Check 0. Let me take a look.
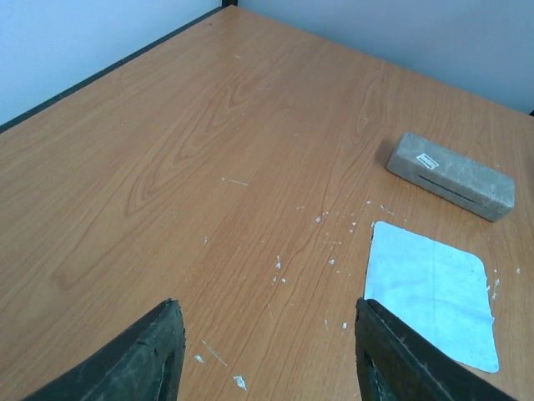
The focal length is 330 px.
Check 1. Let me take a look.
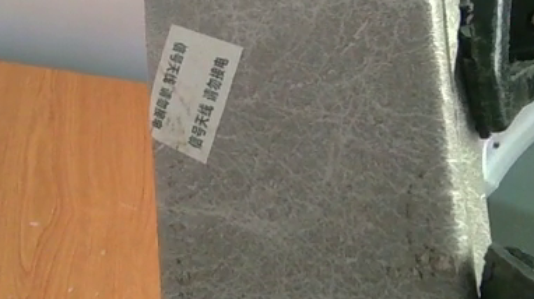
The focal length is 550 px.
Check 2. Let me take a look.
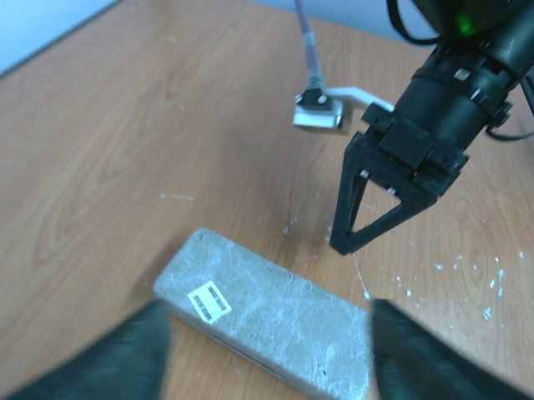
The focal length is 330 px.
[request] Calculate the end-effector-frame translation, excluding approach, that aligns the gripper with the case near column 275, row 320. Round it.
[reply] 0 inches to the right, 4 inches down.
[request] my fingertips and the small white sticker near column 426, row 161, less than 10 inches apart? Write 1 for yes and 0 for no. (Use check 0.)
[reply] 0
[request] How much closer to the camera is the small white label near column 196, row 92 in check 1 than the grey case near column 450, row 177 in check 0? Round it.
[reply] 12 inches.
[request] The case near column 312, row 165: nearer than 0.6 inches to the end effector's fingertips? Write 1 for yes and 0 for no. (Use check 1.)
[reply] 0
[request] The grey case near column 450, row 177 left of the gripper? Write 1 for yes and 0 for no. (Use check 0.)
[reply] 0
